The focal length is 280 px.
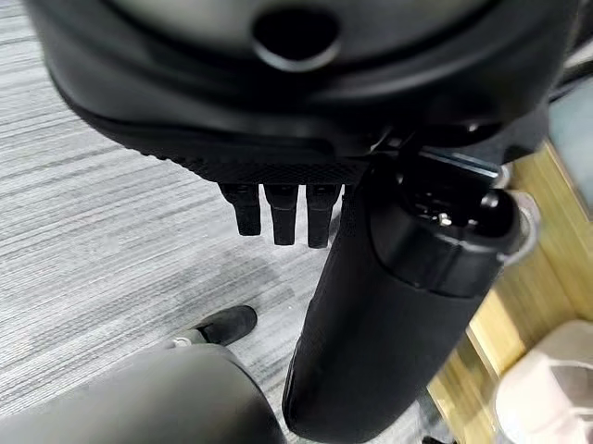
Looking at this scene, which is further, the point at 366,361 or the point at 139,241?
the point at 139,241

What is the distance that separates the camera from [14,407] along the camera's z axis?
42.9 centimetres

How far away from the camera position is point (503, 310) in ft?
1.312

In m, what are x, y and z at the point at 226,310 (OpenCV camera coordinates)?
(-0.154, 0.143, 0.518)

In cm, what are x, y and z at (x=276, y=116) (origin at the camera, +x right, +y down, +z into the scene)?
(-0.6, -2.1, 5.0)

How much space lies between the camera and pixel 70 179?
50.6 cm

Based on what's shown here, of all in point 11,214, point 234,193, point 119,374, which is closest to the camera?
point 119,374

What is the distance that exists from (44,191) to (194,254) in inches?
10.82

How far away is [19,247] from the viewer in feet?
1.530

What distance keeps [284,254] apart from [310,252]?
0.059 meters

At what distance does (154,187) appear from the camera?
1.779 feet

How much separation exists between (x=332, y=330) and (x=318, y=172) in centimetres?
4.7

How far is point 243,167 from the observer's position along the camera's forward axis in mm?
88

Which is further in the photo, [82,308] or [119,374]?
[82,308]

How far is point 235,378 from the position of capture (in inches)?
4.02

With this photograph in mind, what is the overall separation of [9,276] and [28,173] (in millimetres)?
179

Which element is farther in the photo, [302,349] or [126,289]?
[126,289]

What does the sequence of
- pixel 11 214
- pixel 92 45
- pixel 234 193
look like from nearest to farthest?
pixel 92 45 < pixel 234 193 < pixel 11 214

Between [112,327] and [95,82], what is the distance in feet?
1.858

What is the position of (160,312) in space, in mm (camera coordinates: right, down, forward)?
(-270, 143, 508)

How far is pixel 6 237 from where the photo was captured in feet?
1.517

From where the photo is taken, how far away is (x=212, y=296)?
21.10 inches
